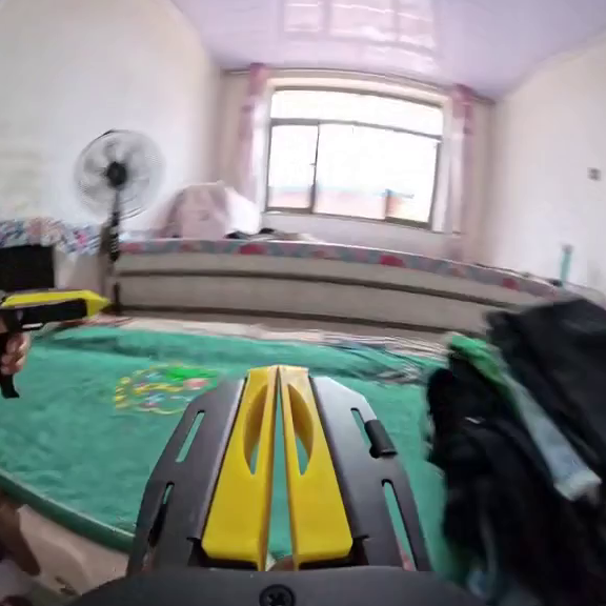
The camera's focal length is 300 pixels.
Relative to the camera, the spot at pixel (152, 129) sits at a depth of 225 cm.
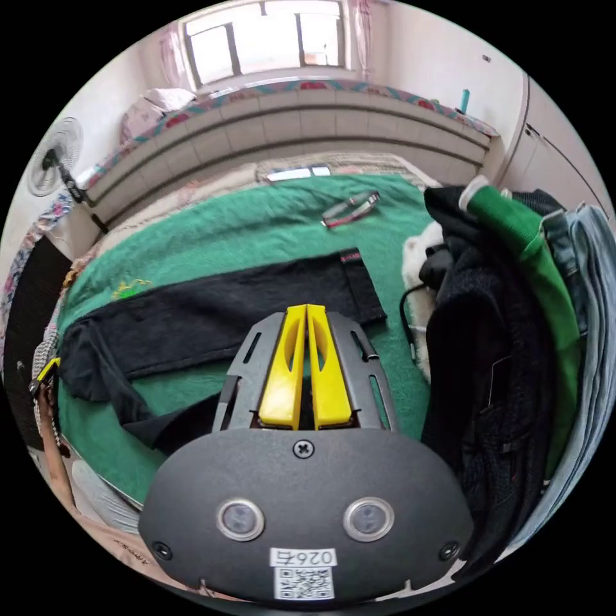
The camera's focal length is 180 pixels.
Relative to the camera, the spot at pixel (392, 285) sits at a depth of 28 cm.
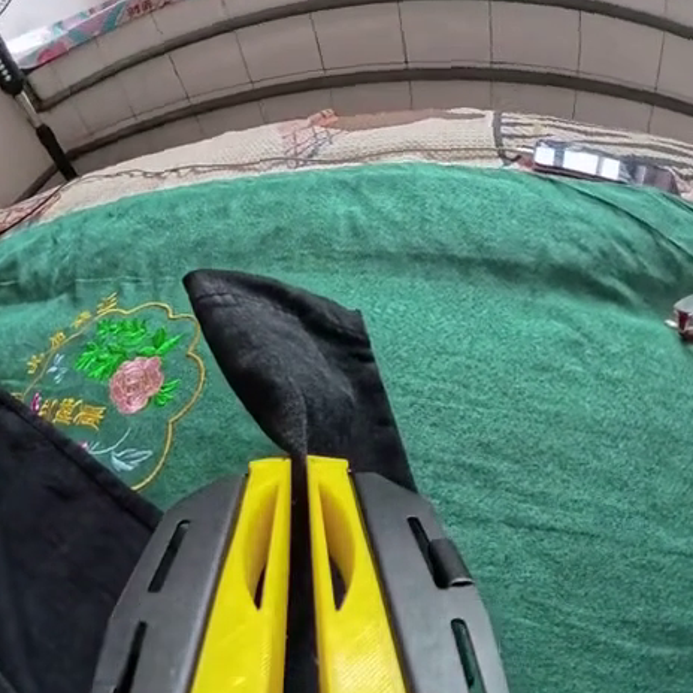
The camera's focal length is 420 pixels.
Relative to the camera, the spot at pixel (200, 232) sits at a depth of 47 cm.
